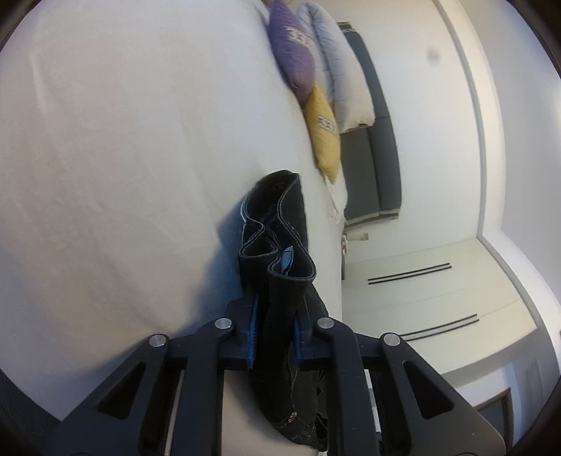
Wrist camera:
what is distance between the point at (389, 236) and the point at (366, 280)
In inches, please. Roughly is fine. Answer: roughly 21 inches
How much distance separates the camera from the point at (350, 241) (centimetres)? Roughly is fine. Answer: Roughly 215 centimetres.
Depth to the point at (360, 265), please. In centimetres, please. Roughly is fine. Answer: Estimated at 232 centimetres.
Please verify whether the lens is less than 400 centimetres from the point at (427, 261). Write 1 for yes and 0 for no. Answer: 1
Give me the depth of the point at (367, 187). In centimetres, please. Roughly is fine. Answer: I'd say 180 centimetres.
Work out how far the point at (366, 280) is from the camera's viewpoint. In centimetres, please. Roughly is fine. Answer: Roughly 217 centimetres.
